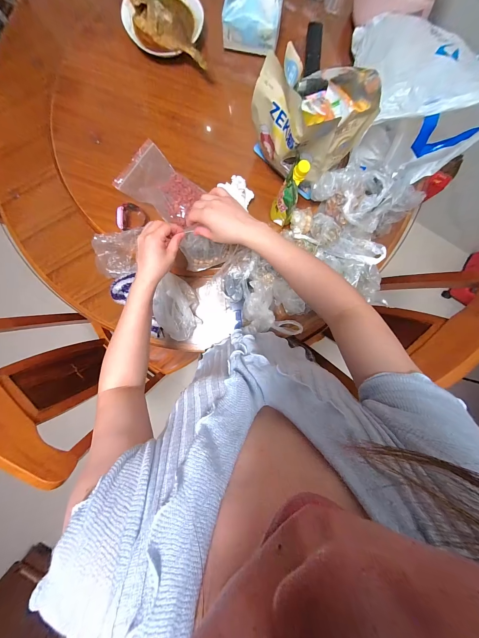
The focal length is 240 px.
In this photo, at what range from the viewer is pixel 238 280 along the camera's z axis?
62.4cm

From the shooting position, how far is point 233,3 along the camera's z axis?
1.748 feet

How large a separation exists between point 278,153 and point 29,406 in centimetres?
78.6

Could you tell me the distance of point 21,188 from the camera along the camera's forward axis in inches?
25.92

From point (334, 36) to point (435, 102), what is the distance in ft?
1.428

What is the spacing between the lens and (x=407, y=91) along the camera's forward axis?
0.501 metres

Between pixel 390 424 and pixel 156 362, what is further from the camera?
pixel 156 362

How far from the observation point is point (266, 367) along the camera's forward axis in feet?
1.000

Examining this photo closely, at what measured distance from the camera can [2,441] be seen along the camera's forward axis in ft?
1.585

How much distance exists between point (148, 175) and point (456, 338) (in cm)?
77.1

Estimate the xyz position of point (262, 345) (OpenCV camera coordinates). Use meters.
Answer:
(0.042, 0.049, 0.447)

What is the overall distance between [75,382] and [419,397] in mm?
850

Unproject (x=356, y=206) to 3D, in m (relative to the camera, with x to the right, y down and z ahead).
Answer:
(0.266, -0.257, 0.540)

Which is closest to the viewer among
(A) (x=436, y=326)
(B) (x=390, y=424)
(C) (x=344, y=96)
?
(B) (x=390, y=424)

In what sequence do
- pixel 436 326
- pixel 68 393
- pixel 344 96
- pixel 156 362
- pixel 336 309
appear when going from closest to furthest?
pixel 336 309 < pixel 344 96 < pixel 436 326 < pixel 68 393 < pixel 156 362

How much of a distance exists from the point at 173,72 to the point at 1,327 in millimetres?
828

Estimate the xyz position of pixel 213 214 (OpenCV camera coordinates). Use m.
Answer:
(-0.040, -0.165, 0.373)

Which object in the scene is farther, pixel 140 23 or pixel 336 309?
pixel 140 23

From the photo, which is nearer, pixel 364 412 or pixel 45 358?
pixel 364 412

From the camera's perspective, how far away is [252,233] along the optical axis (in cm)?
37.1

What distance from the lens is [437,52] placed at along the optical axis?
19.90 inches

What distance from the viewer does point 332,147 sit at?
452mm

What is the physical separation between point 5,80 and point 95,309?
0.639 m
